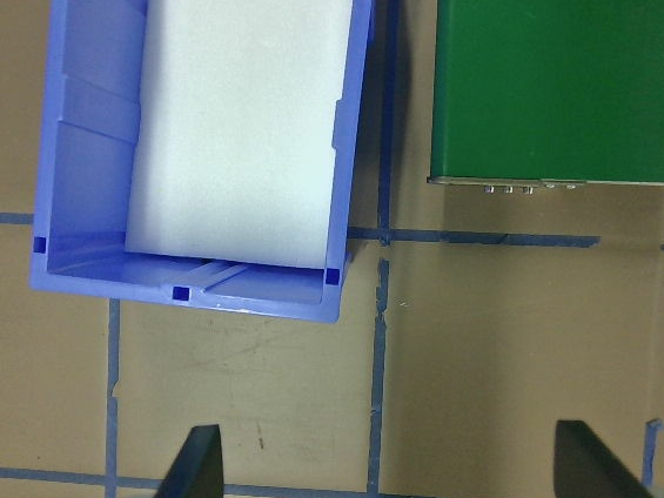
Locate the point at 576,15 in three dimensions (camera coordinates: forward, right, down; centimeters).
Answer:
(38.1, 17.4, -16.7)

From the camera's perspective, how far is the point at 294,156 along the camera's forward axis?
43.6cm

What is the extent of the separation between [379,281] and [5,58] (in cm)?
38.9

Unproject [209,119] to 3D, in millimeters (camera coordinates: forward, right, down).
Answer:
(439, -98, -105)

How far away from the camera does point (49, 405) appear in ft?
1.668

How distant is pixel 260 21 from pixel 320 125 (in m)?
0.095

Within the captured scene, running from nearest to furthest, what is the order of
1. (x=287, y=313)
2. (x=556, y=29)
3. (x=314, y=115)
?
(x=287, y=313) → (x=556, y=29) → (x=314, y=115)

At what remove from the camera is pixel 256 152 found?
0.438m

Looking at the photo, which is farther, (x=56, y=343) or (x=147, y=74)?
(x=56, y=343)

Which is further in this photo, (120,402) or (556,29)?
(120,402)

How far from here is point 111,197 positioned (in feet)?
1.375

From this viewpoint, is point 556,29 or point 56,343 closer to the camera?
point 556,29

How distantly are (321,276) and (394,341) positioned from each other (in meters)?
0.095

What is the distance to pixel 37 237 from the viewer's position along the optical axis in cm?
35.9

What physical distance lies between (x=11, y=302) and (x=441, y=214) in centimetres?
39.8

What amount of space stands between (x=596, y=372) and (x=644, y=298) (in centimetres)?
7.5

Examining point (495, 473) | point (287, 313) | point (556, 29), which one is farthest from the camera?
point (495, 473)

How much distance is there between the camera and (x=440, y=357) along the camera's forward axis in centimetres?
47.6

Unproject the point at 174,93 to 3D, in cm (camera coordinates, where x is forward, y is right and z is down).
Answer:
(43.9, -12.7, -12.6)

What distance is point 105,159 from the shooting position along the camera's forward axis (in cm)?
40.7

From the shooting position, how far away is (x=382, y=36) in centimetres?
46.0

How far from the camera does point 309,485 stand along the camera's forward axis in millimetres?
493

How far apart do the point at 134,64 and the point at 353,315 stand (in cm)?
27.3
